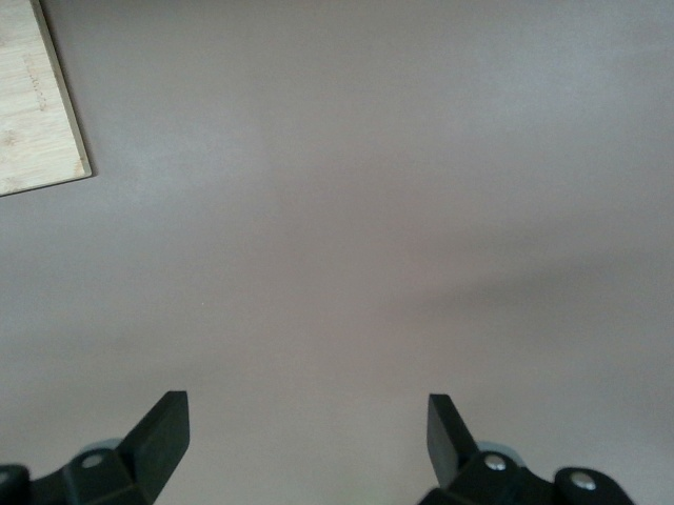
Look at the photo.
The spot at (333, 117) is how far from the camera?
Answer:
531 millimeters
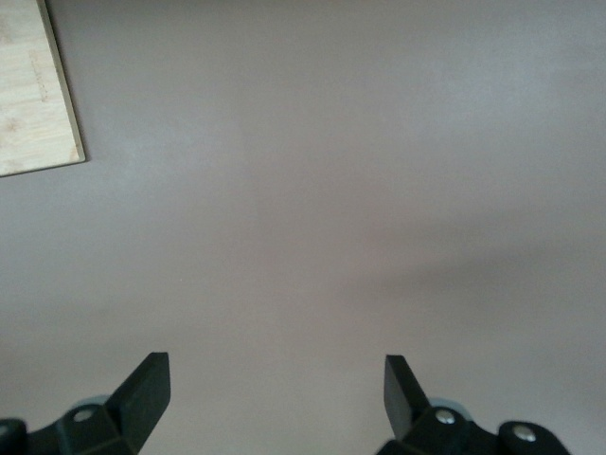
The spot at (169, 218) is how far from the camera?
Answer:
557 millimeters
